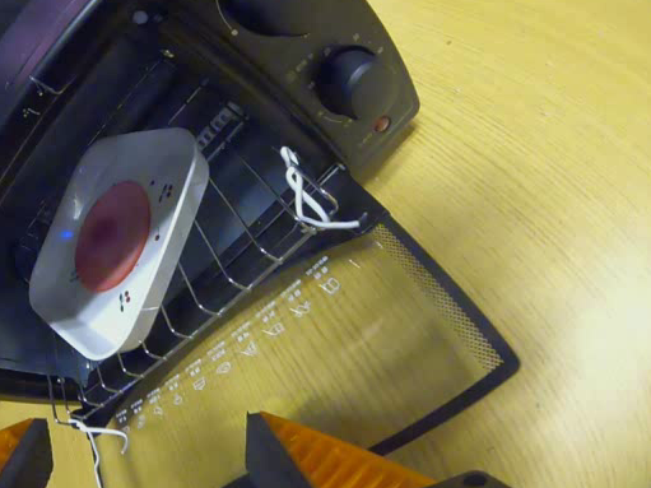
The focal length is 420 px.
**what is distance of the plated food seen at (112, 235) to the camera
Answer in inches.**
Approximately 8.3 in.

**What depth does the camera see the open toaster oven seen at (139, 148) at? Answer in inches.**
Approximately 8.8 in.

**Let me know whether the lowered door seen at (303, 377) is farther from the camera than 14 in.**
No.

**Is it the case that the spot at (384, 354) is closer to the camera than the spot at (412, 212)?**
Yes.

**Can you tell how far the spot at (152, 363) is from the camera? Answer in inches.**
Approximately 9.1 in.

